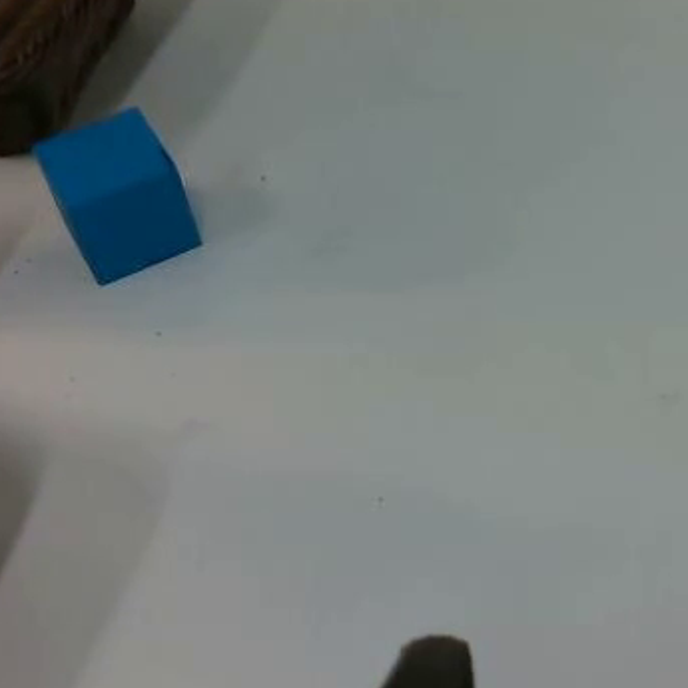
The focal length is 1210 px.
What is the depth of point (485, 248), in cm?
55.4
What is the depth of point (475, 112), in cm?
61.9
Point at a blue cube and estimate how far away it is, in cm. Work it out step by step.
Location: (120, 192)
Edges: (90, 125), (150, 266)
Size in pixels = sqrt((150 - 90)^2 + (266 - 125)^2) = 153 px
Real size: about 6.7 cm
Distance from the camera = focal length * real size / size in pixels = 1210 * 6.7 / 153 = 53.0 cm
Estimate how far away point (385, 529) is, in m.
0.46
